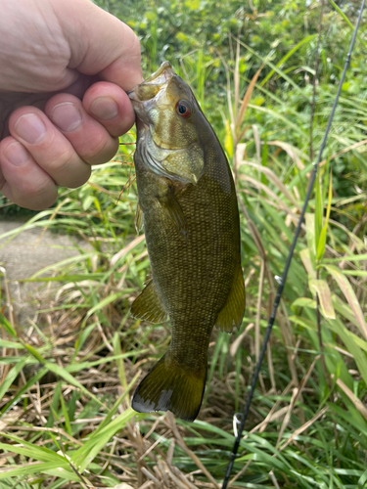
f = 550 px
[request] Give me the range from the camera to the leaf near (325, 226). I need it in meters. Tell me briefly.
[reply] 0.441 m, roughly.
